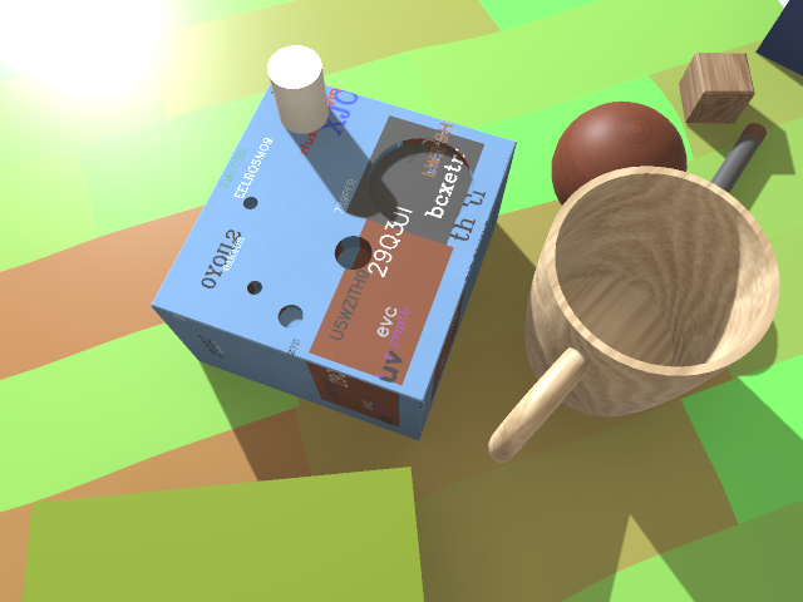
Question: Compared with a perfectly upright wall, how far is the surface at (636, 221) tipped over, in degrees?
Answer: 3°

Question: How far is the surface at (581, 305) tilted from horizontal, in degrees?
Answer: 0°

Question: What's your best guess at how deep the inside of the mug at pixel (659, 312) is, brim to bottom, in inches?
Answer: 3.0 in

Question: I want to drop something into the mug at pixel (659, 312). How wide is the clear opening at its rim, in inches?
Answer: 2.8 in

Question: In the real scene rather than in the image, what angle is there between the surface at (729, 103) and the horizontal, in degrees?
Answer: 90°

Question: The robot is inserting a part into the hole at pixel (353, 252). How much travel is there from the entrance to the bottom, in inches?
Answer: 0.3 in

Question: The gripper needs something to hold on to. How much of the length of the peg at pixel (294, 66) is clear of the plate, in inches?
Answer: 1.0 in

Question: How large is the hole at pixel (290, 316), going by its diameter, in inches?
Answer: 0.3 in

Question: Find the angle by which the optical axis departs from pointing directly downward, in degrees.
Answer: 22°

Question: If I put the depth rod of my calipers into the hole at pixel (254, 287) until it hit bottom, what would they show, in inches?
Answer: 0.3 in

